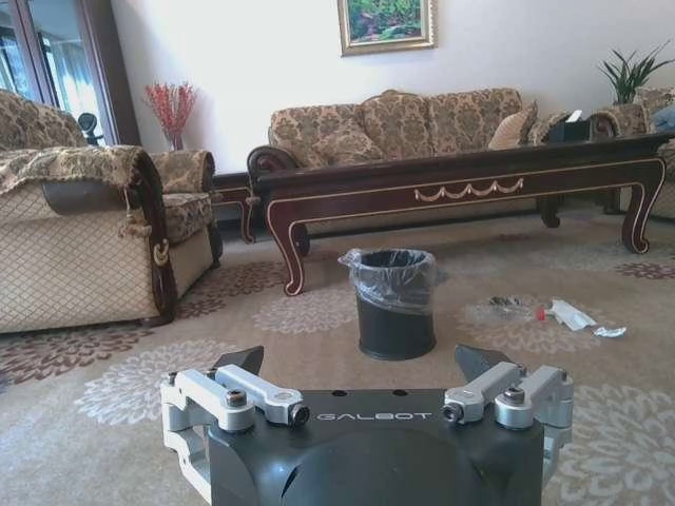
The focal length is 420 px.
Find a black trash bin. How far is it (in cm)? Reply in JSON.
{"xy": [392, 279], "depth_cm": 108.1}
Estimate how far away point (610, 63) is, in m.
3.60
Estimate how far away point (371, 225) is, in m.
2.89
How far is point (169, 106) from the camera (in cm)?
334.5
